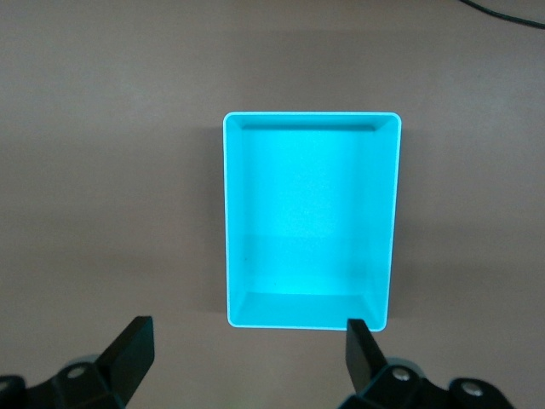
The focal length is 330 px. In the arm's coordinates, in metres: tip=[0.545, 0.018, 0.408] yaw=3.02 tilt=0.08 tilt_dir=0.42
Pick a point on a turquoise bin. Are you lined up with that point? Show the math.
Turquoise bin: pixel (311, 176)
Where the gripper would land: (281, 203)
Gap right in the image ≈ 0.050 m
Gap up in the image ≈ 0.045 m
Image right, in the arm's axes = (cos(yaw), sin(yaw)) = (cos(3.02), sin(3.02)) = (-0.993, 0.121)
Image up, in the arm's axes = (-sin(yaw), cos(yaw)) = (-0.121, -0.993)
Move = gap right * image right + gap up * image up = 0.050 * (-0.993, 0.121) + 0.045 * (-0.121, -0.993) = (-0.055, -0.039) m
Target = tip + move = (0.545, 0.018) + (-0.055, -0.039) = (0.490, -0.021) m
Distance to move = sqrt((-0.055)^2 + (-0.039)^2) = 0.067 m
Lined up (within 0.02 m)? 0.067 >= 0.02, so no
